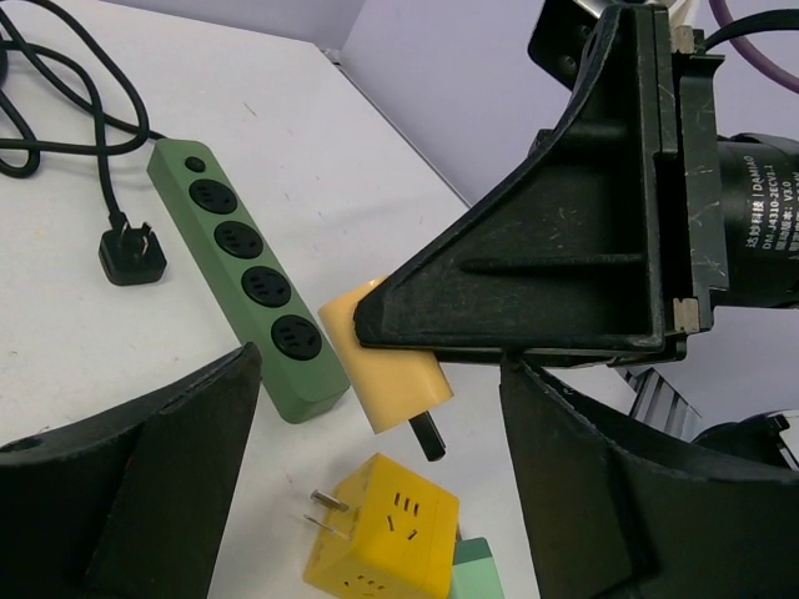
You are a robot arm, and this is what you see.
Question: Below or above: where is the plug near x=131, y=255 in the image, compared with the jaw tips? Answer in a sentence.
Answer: In the image, the plug near x=131, y=255 is above the jaw tips.

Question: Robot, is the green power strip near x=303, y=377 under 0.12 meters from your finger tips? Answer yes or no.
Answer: No

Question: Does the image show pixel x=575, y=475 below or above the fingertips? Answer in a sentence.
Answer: In the image, pixel x=575, y=475 is below the fingertips.

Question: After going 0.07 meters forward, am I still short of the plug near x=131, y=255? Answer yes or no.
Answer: Yes

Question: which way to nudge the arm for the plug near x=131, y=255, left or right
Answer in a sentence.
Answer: For the plug near x=131, y=255, it's left.

